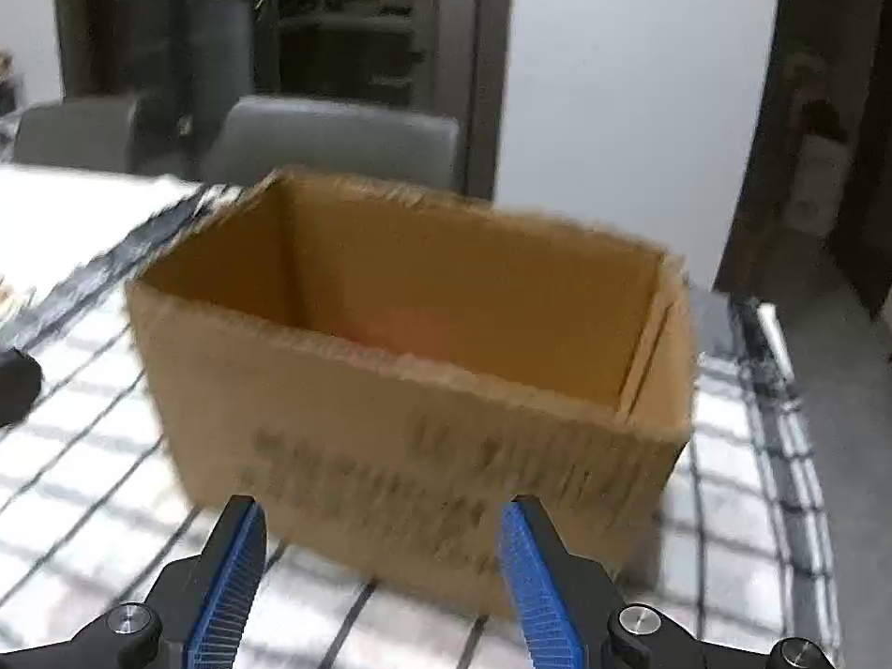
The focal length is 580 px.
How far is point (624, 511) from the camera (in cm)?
18.6
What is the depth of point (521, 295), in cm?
31.6
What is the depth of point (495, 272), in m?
0.314
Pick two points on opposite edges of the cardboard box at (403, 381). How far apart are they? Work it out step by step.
Actual span ≈ 20.1 cm
Edges: (361, 570), (445, 195)
Span in the image = √((445 - 361)² + (570 - 195)²) = 384 px
